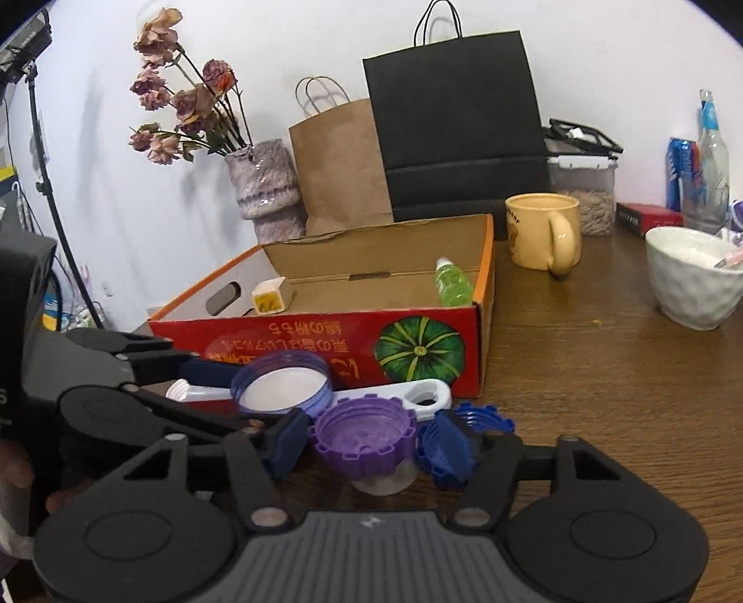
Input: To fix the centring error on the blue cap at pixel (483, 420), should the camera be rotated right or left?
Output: right
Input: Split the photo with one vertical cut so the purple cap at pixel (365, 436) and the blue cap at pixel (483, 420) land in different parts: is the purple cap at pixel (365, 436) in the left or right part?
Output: left
